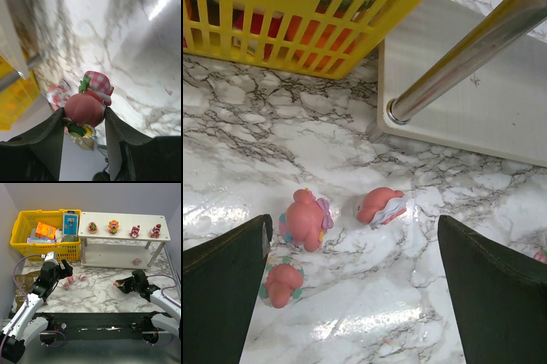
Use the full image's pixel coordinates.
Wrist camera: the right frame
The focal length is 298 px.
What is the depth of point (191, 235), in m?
0.28
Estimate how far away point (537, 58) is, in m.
0.44
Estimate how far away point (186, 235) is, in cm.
27.6
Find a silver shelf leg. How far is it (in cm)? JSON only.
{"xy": [462, 68], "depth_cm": 21.5}
